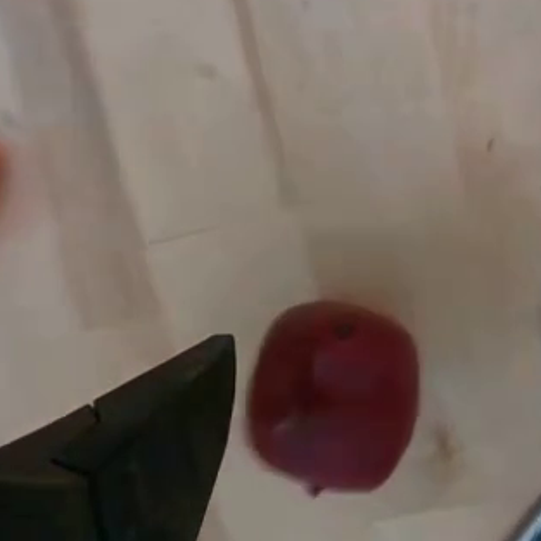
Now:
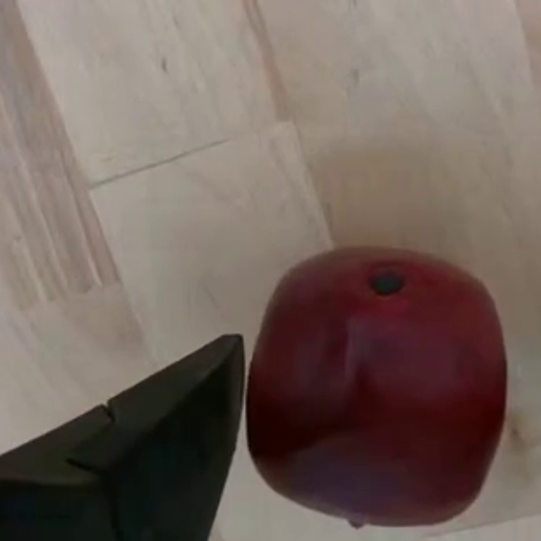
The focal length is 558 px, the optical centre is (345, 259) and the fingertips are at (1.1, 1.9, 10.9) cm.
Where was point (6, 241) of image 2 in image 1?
[79, 278]
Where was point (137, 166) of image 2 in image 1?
[183, 232]
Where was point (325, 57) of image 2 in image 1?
[322, 170]
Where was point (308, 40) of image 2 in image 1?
[311, 158]
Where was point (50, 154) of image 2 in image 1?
[119, 219]
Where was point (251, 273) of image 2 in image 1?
[257, 312]
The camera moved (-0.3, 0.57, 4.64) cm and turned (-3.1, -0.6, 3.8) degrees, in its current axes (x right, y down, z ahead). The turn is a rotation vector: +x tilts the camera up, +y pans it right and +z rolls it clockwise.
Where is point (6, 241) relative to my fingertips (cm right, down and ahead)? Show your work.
In image 1: (79, 278)
Lens distortion: small
Corrected for the turn = (79, 278) rotated by (3.1, 0.6, -3.8) degrees = (87, 265)
Disparity in x = 87 - 6 = 81 px
Pixels from centre = 87 - 345 = -258 px
Depth = (focal length × move right - pixels from centre × move ahead) / disparity = (558 × (-0.3) - (-258) × 4.64) / 81 = (-167.4 - (-1197.12)) / 81 = 1029.72 / 81 = 12.7 cm
Right of the camera = (x - centre x) × depth / focal length = (6 - 345) × 12.7 / 558 = -7.7 cm
Down from the camera = (y - centre y) × depth / focal length = (241 - 259) × 12.7 / 558 = -0.4 cm
From the fingertips = (right, down, depth) - fingertips = (-7.7, -0.4, 12.7) - (1.1, 1.9, 10.9) = (-8.8, -2.3, 1.8) cm
Would closing now pinch that exact spot? no
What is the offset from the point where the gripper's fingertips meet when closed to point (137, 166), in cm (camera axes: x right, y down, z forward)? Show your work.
In image 1: (183, 232)
Lens distortion: small
Corrected for the turn = (183, 232) rotated by (3.1, 0.6, -3.8) degrees = (186, 212)
Disparity in x = 186 - 137 = 49 px
Pixels from centre = 186 - 345 = -159 px
Depth = (focal length × move right - pixels from centre × move ahead) / disparity = (558 × (-0.3) - (-159) × 4.64) / 49 = (-167.4 - (-737.76)) / 49 = 570.36 / 49 = 11.6 cm
Right of the camera = (x - centre x) × depth / focal length = (137 - 345) × 11.6 / 558 = -4.3 cm
Down from the camera = (y - centre y) × depth / focal length = (166 - 259) × 11.6 / 558 = -1.9 cm
From the fingertips = (right, down, depth) - fingertips = (-4.3, -1.9, 11.6) - (1.1, 1.9, 10.9) = (-5.4, -3.8, 0.7) cm
Would closing now pinch that exact spot? no
